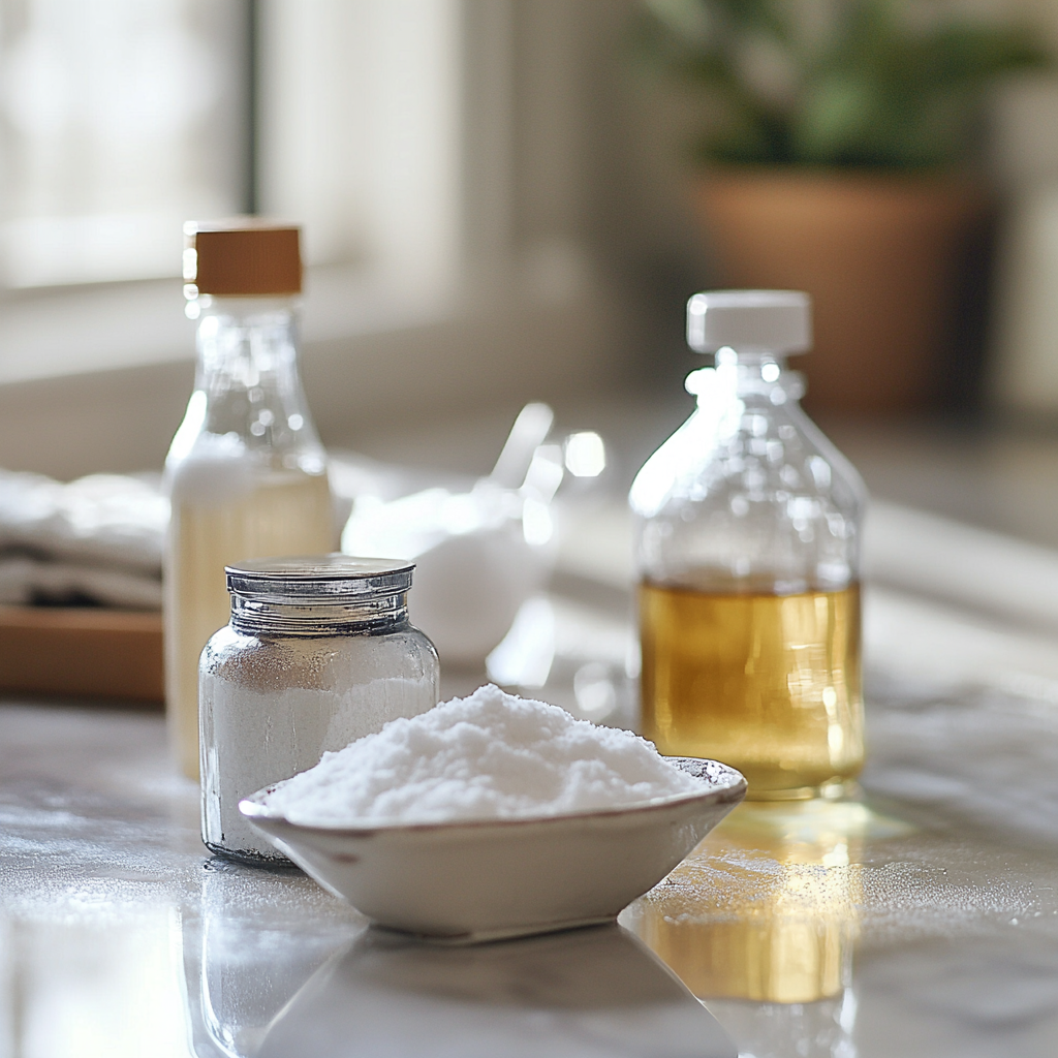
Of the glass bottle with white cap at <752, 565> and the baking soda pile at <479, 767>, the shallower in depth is the baking soda pile.
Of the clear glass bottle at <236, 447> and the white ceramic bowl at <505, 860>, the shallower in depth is the white ceramic bowl.
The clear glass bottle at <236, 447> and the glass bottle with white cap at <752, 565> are 16 centimeters apart.
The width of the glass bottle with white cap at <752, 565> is 7 centimeters.
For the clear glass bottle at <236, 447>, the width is 5 centimeters.
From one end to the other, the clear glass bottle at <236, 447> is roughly 17 centimeters.
